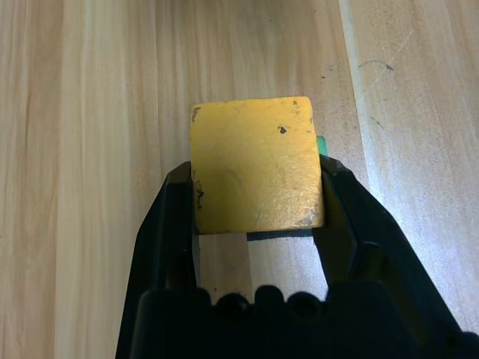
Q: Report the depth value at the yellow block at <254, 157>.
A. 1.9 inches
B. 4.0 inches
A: B
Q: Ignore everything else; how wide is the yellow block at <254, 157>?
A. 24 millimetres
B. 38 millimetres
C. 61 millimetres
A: B
